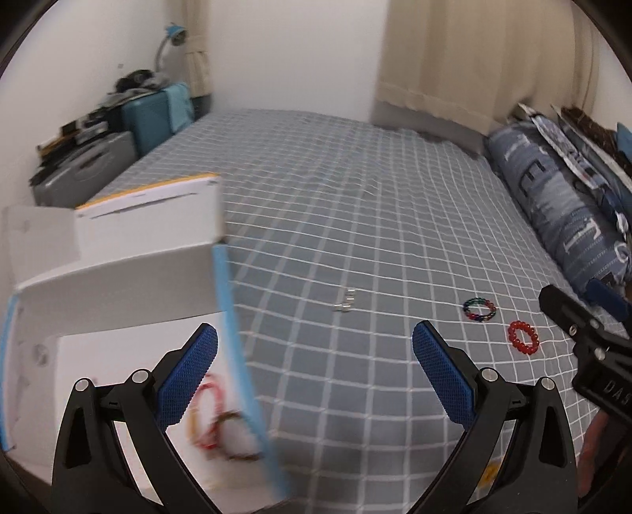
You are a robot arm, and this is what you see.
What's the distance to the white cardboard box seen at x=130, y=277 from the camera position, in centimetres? 20.9 centimetres.
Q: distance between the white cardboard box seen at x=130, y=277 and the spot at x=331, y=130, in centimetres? 92.1 centimetres.
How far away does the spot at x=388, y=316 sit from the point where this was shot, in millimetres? 327 millimetres.
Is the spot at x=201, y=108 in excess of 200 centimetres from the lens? No.
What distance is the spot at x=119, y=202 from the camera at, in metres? 0.352 metres.
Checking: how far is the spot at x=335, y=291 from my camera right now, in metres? 0.356 metres.
